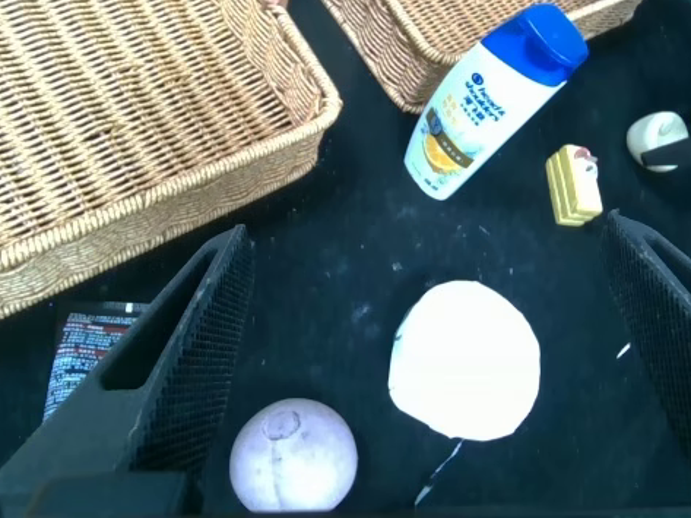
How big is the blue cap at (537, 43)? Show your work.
Real span ≈ 4.7 cm
Endpoints: (511, 17), (569, 75)
Span in pixels = √((569 - 511)² + (75 - 17)²) = 82 px
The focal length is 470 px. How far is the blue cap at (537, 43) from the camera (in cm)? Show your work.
Depth = focal length · real span / span in pixels = 470 · 4.7 / 82 = 26.9 cm
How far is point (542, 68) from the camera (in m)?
0.261
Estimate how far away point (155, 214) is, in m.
0.263
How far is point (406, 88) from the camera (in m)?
0.393
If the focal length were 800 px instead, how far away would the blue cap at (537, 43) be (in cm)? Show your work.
Depth = focal length · real span / span in pixels = 800 · 4.7 / 82 = 45.9 cm
